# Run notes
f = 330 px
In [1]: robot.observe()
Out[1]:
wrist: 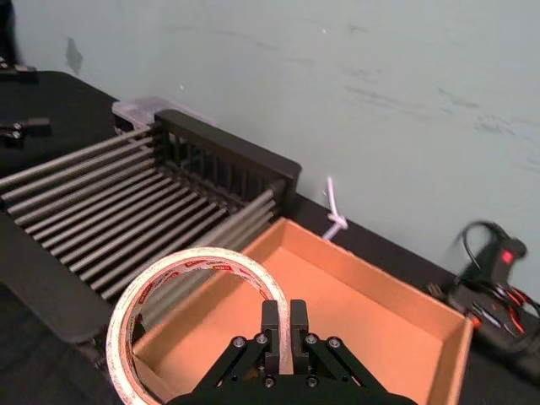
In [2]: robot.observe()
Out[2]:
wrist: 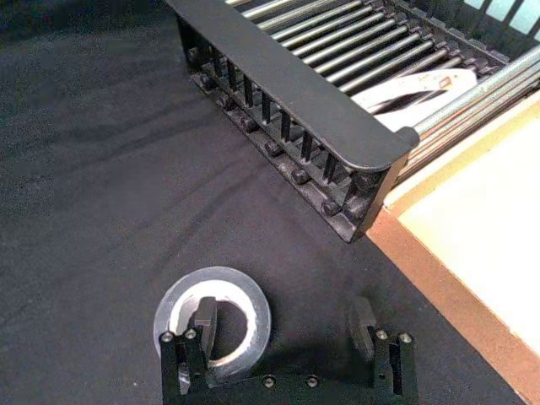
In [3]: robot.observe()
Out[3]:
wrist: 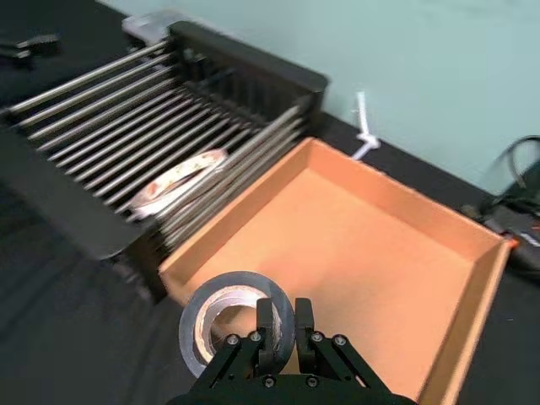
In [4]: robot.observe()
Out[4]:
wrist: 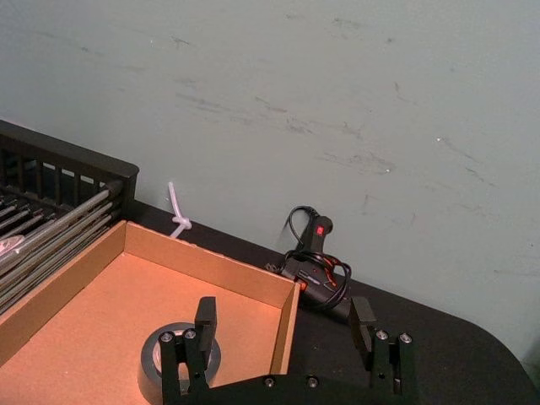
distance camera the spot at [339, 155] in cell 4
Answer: Roughly 15.6 in
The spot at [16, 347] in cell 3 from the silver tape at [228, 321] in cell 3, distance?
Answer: Roughly 6.0 in
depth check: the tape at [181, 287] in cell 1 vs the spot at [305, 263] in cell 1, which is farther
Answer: The spot at [305, 263] in cell 1
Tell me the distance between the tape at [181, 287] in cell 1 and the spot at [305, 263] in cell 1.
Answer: Roughly 5.9 in
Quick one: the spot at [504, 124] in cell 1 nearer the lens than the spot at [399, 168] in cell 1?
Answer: Yes
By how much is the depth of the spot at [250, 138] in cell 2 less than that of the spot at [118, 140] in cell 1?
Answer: 5.2 in
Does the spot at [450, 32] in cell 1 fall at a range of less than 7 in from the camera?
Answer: No
